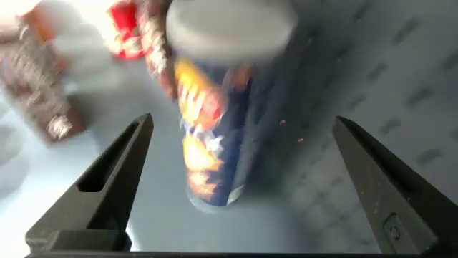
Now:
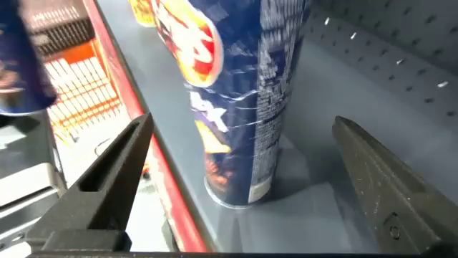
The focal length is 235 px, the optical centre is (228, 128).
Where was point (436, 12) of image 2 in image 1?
[304, 138]
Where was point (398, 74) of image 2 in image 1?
[282, 180]
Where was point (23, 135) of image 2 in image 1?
out of view
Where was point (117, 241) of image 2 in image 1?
on the gripper
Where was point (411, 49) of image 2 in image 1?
[290, 162]
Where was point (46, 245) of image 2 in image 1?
on the gripper
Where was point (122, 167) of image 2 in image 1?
on the gripper
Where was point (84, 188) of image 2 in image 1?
on the gripper
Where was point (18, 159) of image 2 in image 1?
out of view
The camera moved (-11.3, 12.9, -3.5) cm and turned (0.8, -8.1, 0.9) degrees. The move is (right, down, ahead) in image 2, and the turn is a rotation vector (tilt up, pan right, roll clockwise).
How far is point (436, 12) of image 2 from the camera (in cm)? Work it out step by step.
In image 1: (304, 138)
Lens distortion: small
Corrected for the turn = (304, 138) rotated by (-0.8, 8.1, -0.9) degrees = (343, 140)
Disparity in y = 140 − 12 = 128 px
Pixels from centre = 140 − 128 = 12 px
Depth = (focal length × move down − pixels from centre × move ahead) ÷ disparity = (235 × 12.9 − 12 × (-3.5)) ÷ 128 = (3031.5 − (-42)) ÷ 128 = 3073.5 ÷ 128 = 24.0 cm
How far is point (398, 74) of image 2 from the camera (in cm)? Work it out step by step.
In image 1: (282, 180)
Lens distortion: small
Corrected for the turn = (282, 180) rotated by (-0.8, 8.1, -0.9) degrees = (320, 185)
Disparity in y = 185 − 74 = 111 px
Pixels from centre = 185 − 128 = 57 px
Depth = (focal length × move down − pixels from centre × move ahead) ÷ disparity = (235 × 12.9 − 57 × (-3.5)) ÷ 111 = (3031.5 − (-199.5)) ÷ 111 = 3231 ÷ 111 = 29.1 cm
